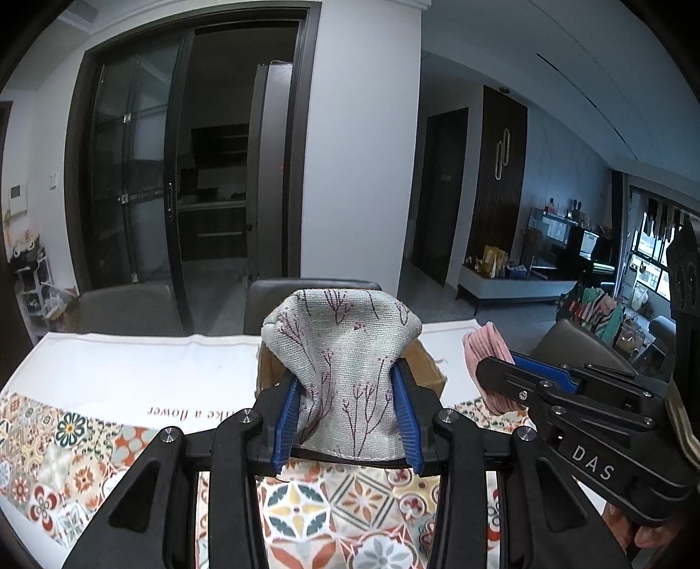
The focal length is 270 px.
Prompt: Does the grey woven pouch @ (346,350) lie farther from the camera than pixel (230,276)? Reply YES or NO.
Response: NO

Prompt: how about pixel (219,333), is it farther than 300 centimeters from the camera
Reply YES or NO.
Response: NO

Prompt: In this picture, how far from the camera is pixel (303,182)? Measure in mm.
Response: 1232

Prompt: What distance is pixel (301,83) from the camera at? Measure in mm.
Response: 997

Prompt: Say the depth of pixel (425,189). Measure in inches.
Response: 127.3

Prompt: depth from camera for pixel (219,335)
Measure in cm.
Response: 178.0

